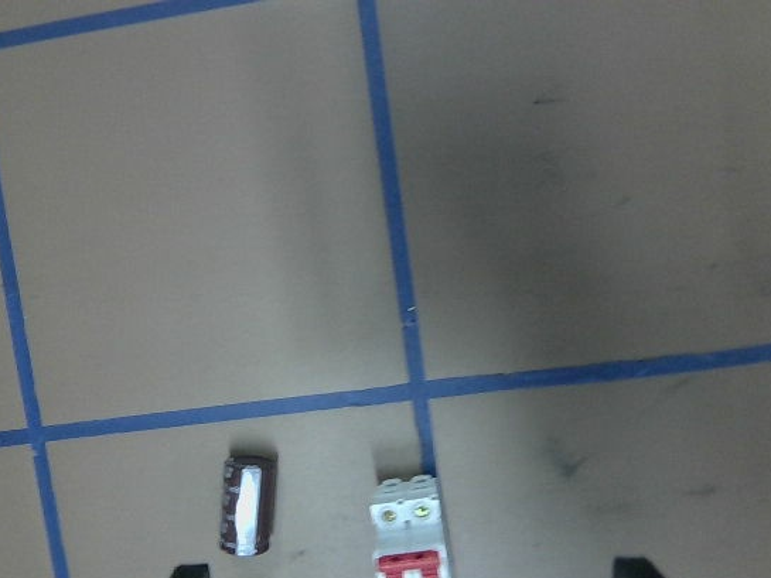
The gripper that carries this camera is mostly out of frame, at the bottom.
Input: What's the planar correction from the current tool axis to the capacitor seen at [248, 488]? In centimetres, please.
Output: left: 7.3 centimetres; down: 4.8 centimetres
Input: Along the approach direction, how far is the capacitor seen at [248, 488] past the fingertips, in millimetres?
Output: 208 millimetres
